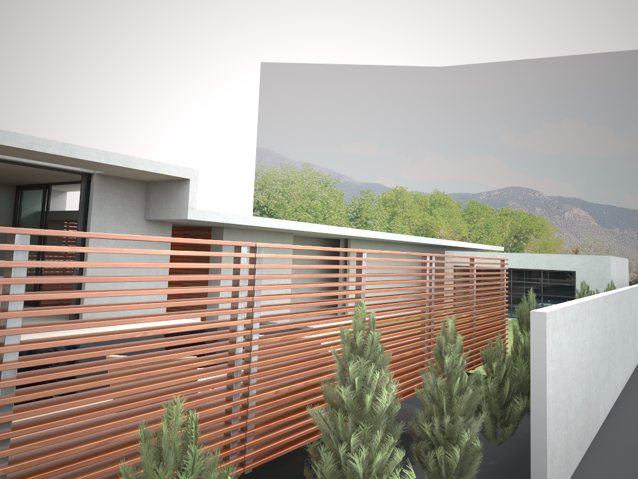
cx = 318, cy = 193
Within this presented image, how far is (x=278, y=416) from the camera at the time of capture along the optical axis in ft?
15.4

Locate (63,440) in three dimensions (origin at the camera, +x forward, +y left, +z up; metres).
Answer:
(3.01, 1.40, -1.35)

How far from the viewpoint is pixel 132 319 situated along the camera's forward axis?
340cm

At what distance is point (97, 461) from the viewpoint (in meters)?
3.18

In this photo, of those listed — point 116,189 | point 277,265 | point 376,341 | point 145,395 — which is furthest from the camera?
point 116,189

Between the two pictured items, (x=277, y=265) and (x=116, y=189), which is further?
(x=116, y=189)

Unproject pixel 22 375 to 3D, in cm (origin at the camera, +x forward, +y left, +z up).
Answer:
(292, 157, -96)

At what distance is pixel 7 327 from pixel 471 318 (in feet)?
23.3

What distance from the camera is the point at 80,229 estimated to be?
12126 millimetres

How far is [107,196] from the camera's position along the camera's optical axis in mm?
12493

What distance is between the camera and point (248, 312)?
169 inches

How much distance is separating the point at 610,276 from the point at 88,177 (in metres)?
19.3

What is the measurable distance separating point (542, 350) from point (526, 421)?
431 centimetres

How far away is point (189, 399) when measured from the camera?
3845 millimetres

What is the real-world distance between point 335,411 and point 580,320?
5.88 meters

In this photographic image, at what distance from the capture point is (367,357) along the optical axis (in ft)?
13.6

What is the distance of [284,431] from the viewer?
15.2 feet

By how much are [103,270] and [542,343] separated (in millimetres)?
9498

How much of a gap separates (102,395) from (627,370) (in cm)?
1449

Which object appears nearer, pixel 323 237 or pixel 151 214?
pixel 151 214

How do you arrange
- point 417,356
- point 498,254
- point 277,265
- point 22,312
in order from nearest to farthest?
point 22,312 < point 277,265 < point 417,356 < point 498,254

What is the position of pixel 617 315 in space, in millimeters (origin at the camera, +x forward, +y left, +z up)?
(12528, -6797, -2788)

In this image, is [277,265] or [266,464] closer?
[277,265]
